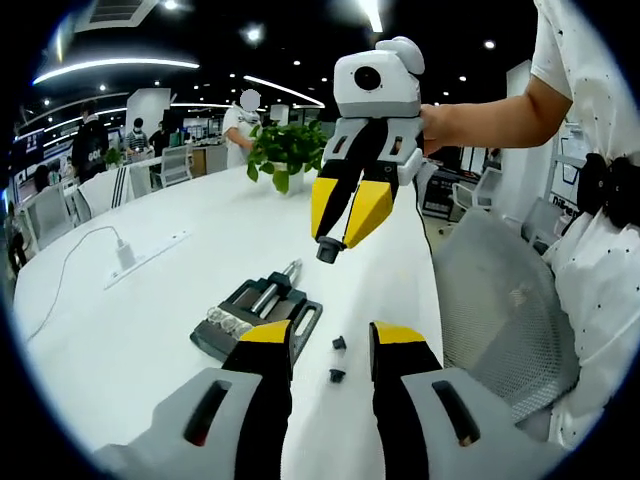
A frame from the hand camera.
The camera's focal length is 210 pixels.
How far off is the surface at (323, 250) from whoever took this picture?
approx. 5.4 inches
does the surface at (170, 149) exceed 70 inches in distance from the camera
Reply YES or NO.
YES
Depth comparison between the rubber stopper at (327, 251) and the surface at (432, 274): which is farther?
the surface at (432, 274)
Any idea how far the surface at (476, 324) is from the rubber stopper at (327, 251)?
approx. 10.5 inches
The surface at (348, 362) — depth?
approx. 8.7 inches
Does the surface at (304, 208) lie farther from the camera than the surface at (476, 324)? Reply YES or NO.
YES
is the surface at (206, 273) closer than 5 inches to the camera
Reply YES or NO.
NO
